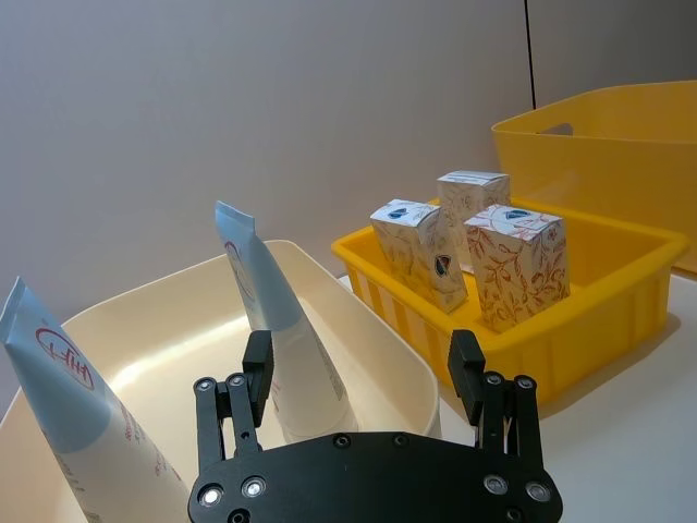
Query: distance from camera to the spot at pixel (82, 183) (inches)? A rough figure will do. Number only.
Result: 16
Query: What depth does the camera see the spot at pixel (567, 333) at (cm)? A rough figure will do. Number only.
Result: 26
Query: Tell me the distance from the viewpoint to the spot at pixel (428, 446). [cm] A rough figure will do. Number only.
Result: 13
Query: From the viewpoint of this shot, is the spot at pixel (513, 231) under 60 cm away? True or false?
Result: True
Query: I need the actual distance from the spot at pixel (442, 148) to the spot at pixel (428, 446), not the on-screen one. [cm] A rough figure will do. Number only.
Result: 46
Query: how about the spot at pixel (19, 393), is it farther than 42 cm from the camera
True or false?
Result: False
